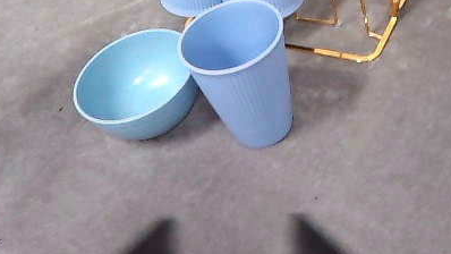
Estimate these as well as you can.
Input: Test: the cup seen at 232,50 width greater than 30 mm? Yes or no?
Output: yes
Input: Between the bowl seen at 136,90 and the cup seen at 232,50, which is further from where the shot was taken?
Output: Comparing the bowl seen at 136,90 and the cup seen at 232,50, the more distant object is the bowl.
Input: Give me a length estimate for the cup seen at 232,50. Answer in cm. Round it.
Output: End to end, the cup seen at 232,50 spans about 12 cm.
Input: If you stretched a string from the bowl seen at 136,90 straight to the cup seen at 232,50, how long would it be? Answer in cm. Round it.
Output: Measured in 3D, the distance from the bowl seen at 136,90 to the cup seen at 232,50 is 14 cm.
